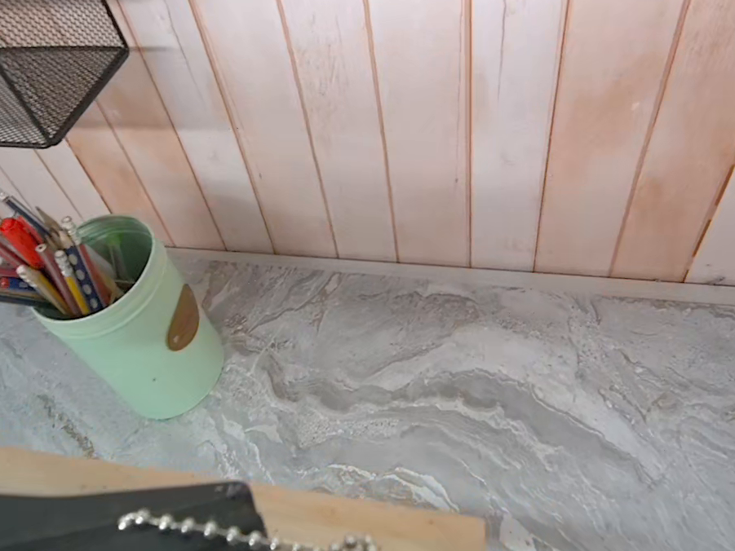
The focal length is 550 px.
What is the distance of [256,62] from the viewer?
17.63 inches

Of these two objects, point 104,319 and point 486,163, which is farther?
point 486,163

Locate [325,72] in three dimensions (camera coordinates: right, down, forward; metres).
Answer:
(-0.035, -0.153, 0.441)

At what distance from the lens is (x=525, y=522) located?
42.0 centimetres

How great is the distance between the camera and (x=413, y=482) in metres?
0.450

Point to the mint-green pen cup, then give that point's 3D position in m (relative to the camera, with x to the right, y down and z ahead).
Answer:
(142,337), at (-0.180, 0.046, 0.431)

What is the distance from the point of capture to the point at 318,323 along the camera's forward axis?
0.556 m

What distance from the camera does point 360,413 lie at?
493 mm

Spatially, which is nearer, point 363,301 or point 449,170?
point 449,170

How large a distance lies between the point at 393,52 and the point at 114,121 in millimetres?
293

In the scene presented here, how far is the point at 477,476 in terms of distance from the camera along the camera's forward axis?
444 mm

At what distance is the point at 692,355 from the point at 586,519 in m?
0.167

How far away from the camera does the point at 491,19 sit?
1.249 ft

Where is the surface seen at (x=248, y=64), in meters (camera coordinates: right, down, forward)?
(-0.100, -0.163, 0.451)

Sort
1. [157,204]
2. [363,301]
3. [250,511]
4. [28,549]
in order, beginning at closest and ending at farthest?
[28,549] < [250,511] < [363,301] < [157,204]

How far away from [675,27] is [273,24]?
280 mm

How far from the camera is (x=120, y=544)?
0.283 ft

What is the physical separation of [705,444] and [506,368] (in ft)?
0.517
